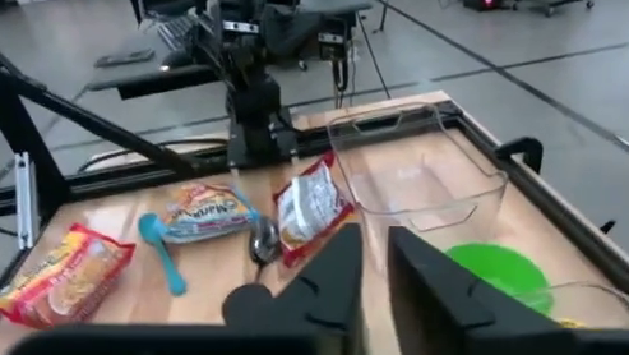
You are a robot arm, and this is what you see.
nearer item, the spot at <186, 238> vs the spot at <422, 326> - the spot at <422, 326>
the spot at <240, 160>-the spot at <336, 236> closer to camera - the spot at <336, 236>
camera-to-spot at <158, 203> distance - 706mm
